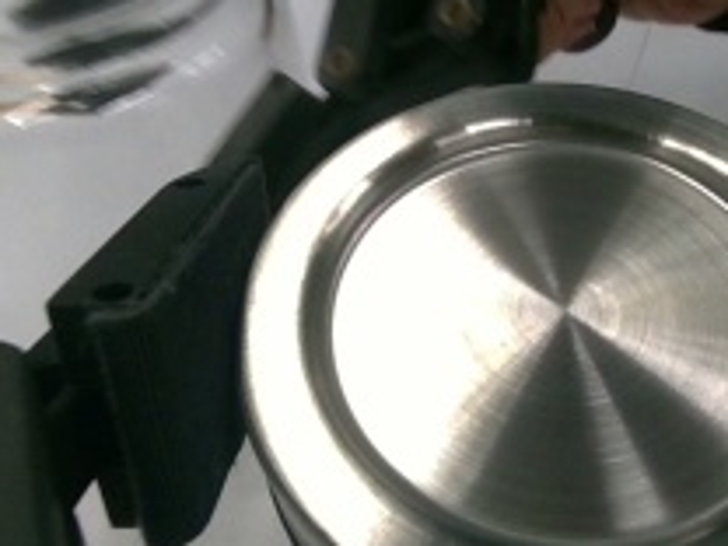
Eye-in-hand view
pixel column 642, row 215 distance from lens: 8 cm.
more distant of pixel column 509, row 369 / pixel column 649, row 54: Pixel column 649, row 54.
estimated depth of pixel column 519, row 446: 7 cm.
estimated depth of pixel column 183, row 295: 8 cm.
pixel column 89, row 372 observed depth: 8 cm.
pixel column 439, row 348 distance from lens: 8 cm.
